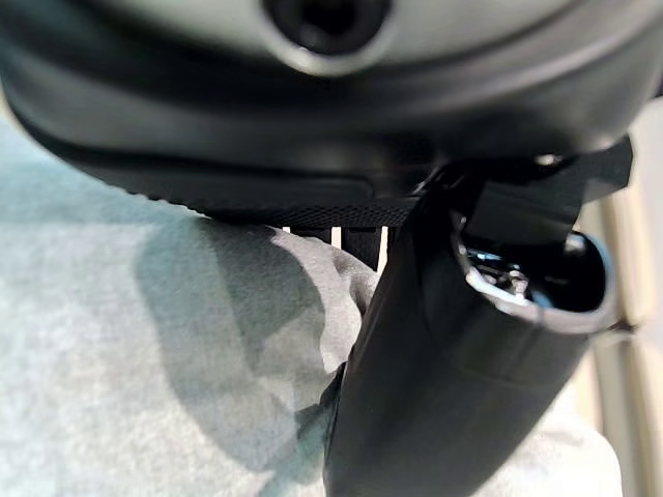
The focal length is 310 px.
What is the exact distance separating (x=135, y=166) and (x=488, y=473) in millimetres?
113

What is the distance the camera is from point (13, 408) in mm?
70

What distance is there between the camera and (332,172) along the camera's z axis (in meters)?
0.062

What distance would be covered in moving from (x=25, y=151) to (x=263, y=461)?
116 mm

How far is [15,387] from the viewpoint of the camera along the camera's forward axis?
0.072 m

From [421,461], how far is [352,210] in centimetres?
6.8

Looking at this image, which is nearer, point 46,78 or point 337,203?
point 46,78

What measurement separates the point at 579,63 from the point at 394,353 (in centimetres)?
6.2

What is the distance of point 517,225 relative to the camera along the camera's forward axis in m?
0.066

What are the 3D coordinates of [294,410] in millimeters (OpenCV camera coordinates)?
(-15, 43, 90)

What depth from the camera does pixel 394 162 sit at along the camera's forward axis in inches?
2.37

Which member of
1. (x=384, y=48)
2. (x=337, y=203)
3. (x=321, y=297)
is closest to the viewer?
(x=384, y=48)

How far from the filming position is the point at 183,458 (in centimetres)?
8.1

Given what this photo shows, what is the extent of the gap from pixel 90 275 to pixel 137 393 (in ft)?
0.116

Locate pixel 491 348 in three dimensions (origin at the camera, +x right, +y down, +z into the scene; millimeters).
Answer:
(28, 17, 60)

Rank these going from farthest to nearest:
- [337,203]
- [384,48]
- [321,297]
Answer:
[321,297] → [337,203] → [384,48]

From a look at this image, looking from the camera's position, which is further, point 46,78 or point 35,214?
point 35,214

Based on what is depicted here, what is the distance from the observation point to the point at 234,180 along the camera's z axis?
65 millimetres

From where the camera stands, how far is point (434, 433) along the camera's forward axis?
7.3 cm

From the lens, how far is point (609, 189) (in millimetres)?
63

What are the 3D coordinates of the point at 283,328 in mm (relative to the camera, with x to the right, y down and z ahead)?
(-19, 20, 94)

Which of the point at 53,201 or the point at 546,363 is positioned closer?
the point at 546,363

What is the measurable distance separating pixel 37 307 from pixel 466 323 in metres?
0.104
